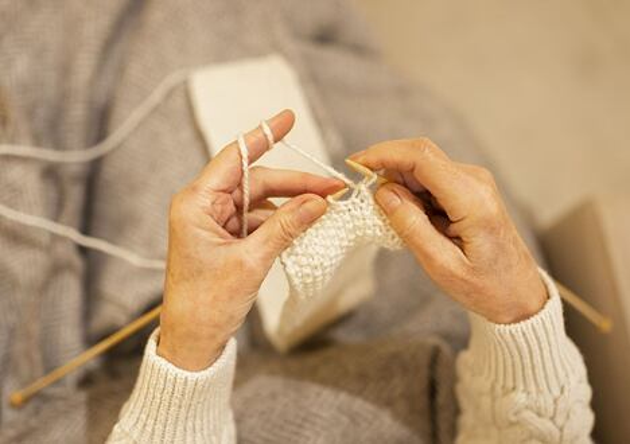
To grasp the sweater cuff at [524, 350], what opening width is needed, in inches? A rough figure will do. 3 in
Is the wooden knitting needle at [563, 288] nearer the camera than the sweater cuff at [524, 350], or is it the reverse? the sweater cuff
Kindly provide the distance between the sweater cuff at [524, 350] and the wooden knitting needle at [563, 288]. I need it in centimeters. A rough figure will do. 11 cm
